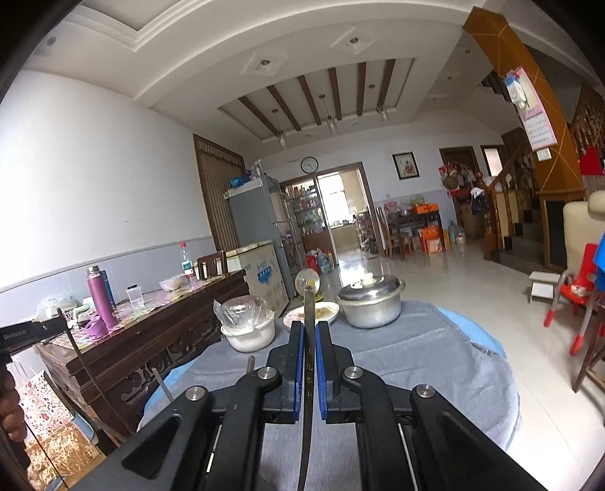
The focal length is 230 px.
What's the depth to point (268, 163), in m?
4.80
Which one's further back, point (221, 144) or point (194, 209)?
point (221, 144)
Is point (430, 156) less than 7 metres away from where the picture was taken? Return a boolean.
True
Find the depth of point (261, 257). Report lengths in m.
2.47
